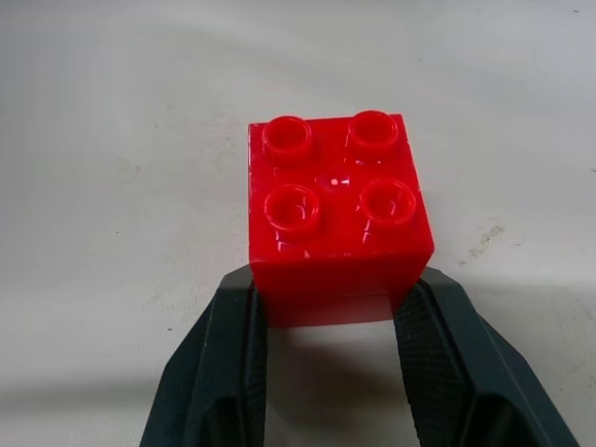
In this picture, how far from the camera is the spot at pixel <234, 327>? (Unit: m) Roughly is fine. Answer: approximately 0.07 meters
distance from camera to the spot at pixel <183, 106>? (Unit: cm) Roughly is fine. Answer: approximately 13 centimeters
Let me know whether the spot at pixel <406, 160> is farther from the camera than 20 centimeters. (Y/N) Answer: N
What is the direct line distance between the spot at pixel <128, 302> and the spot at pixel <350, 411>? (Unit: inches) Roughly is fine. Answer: approximately 2 inches
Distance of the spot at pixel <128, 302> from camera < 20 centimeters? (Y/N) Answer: Y
